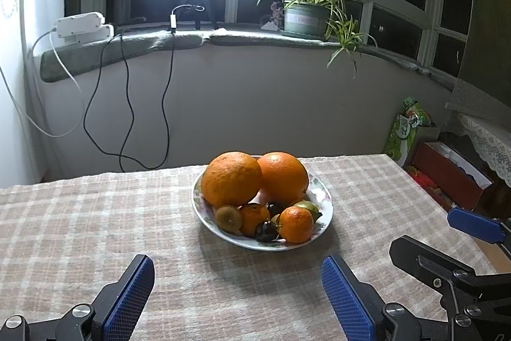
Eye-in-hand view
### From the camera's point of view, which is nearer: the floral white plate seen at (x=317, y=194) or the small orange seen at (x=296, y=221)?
the small orange

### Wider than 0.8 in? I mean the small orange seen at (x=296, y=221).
yes

